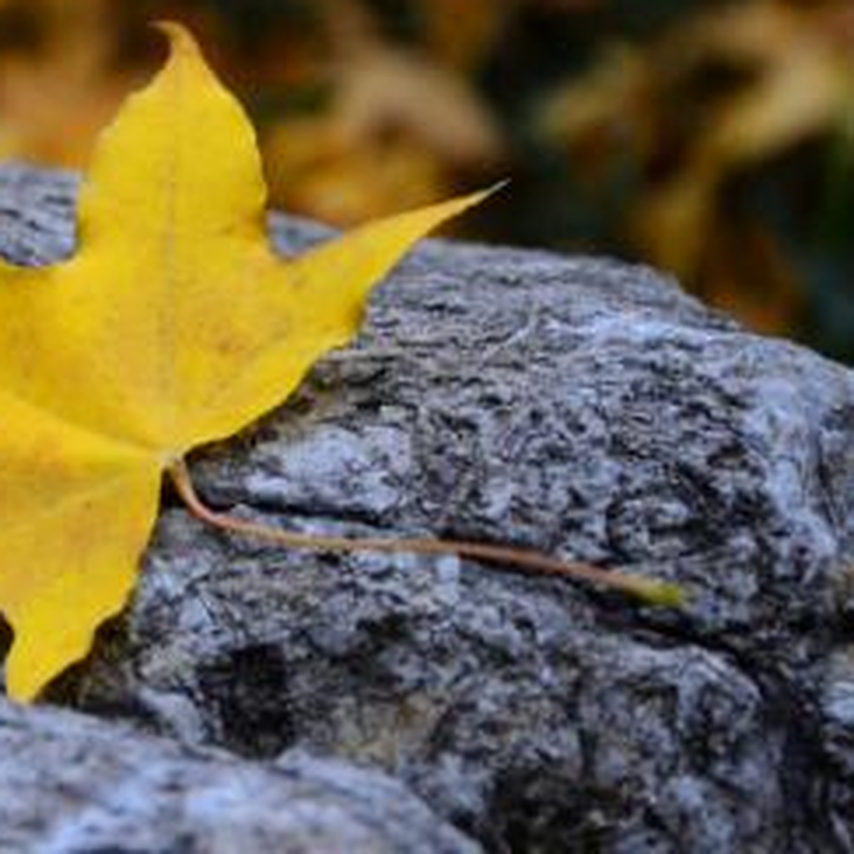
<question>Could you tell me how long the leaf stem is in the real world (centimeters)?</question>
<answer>My estimate is 6.3 cm.</answer>
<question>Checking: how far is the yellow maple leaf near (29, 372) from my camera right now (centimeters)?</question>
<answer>Looks like 50.2 cm.</answer>
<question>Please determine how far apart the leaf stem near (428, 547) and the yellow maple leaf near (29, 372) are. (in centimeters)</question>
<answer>About 6.0 cm apart.</answer>
